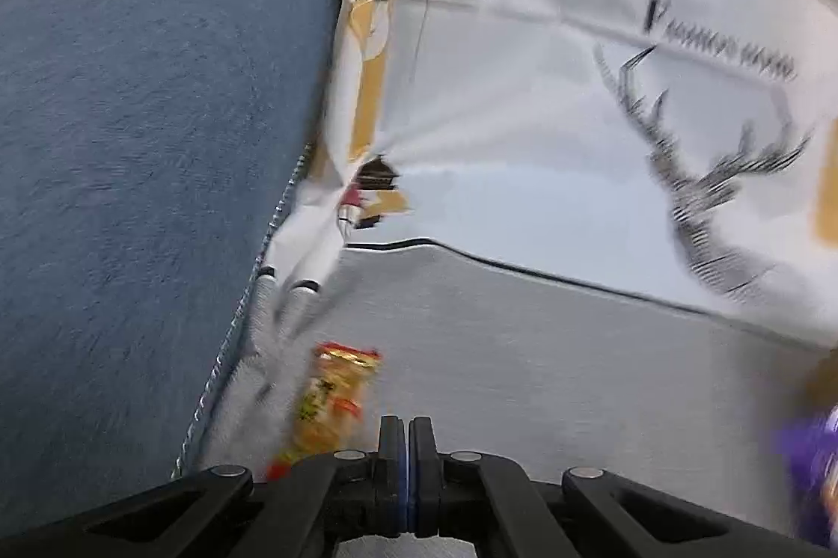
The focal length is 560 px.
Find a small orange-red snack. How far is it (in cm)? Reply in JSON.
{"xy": [329, 408], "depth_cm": 21.0}
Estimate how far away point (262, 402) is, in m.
0.21
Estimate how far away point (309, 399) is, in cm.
21.4
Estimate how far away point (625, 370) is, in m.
0.26
